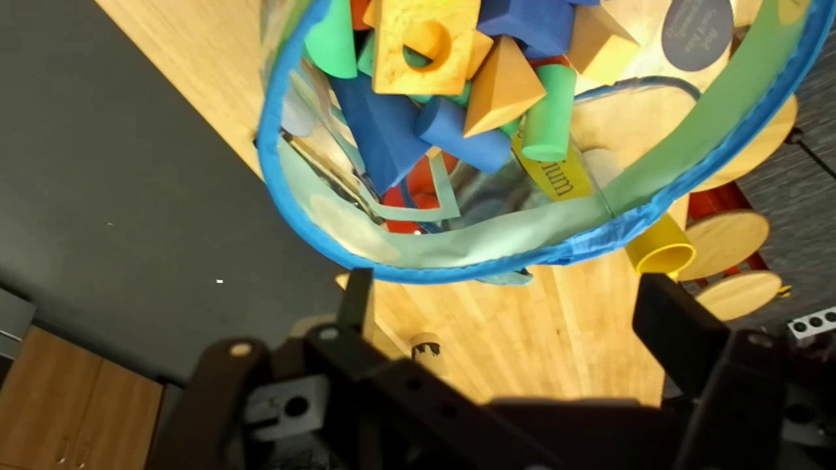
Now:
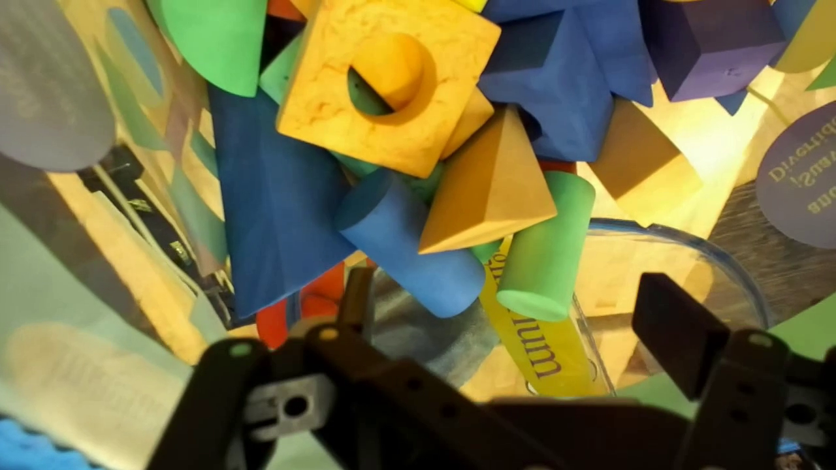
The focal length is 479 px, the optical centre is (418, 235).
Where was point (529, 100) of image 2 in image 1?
[511, 29]
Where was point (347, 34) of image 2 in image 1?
[396, 31]
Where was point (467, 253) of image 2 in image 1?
[497, 131]
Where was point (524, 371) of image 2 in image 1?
[550, 193]
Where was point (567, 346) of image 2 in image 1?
[576, 174]
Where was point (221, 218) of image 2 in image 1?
[355, 146]
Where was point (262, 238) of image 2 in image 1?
[381, 151]
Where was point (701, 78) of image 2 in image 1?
out of view
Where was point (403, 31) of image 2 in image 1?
[425, 19]
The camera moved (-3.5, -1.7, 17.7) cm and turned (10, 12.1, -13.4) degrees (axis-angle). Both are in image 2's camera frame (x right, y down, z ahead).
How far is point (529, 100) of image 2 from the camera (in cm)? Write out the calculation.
In image 1: (511, 29)
Lens distortion: small
With the camera's turn undone = (511, 29) rotated by (-10, -12.1, 13.4) degrees = (439, 139)
Disparity in x = 439 - 529 = -90 px
Pixels from centre = 439 - 418 = 21 px
Depth = (focal length * move right - pixels from centre * move ahead) / disparity = (479 * (-3.5) - 21 * 17.7) / (-90) = (-1676.5 - 371.7) / (-90) = -2048.2 / (-90) = 22.8 cm
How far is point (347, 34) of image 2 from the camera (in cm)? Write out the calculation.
In image 1: (396, 31)
Lens distortion: small
With the camera's turn undone = (396, 31) rotated by (-10, -12.1, 13.4) degrees = (335, 109)
Disparity in y = 109 - 34 = 75 px
Pixels from centre = 109 - 235 = -126 px
Depth = (focal length * move down - pixels from centre * move ahead) / disparity = (479 * (-1.7) - (-126) * 17.7) / 75 = (-814.3 - (-2230.2)) / 75 = 1415.9 / 75 = 18.9 cm
